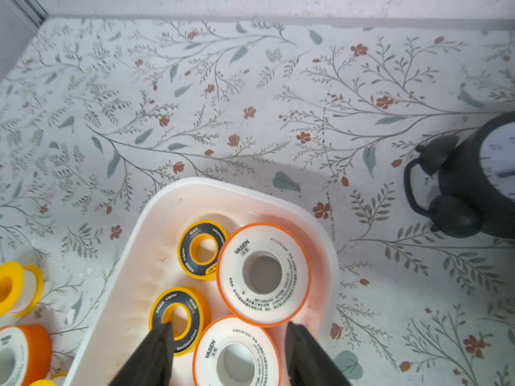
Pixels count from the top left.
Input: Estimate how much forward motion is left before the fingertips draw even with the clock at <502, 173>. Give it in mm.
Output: about 109 millimetres
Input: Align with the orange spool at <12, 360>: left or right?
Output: left
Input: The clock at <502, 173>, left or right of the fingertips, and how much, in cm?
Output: 20.9 centimetres to the right
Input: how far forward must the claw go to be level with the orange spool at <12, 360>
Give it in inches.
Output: about 3.5 inches
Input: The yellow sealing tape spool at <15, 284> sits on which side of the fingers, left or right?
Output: left
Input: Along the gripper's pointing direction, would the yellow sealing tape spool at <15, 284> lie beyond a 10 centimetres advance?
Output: yes
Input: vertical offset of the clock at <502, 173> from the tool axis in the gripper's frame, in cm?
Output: 2.8 centimetres up
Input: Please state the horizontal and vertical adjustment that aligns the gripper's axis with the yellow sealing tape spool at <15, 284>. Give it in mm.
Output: 245 millimetres to the left, then 108 millimetres down
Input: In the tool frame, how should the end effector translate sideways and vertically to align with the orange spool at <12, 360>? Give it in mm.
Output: 230 millimetres to the left, then 162 millimetres down
